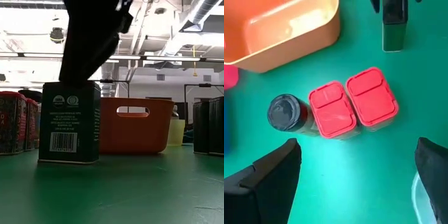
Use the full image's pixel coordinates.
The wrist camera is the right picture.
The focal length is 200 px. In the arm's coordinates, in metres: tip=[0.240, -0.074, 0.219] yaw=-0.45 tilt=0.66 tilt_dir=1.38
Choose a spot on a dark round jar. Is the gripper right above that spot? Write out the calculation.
Dark round jar: at (286, 113)
Going straight down, the gripper lands at: (373, 164)
Offset right in the picture ≈ -0.095 m
Offset up in the picture ≈ 0.055 m
Picture right, in the arm's axes = (cos(yaw), sin(yaw)) = (cos(-0.45), sin(-0.45)) = (0.900, -0.435)
Picture up, in the arm's axes = (-sin(yaw), cos(yaw)) = (0.435, 0.900)
Move = offset right · picture right + offset up · picture up = -0.095 · (0.900, -0.435) + 0.055 · (0.435, 0.900) = (-0.062, 0.091) m
New position = tip + move = (0.240, -0.074) + (-0.062, 0.091) = (0.178, 0.017) m
Length of the move = √((-0.062)² + 0.091²) = 0.110 m
Lined up (within 0.02 m)? 0.110 ≥ 0.02, so no
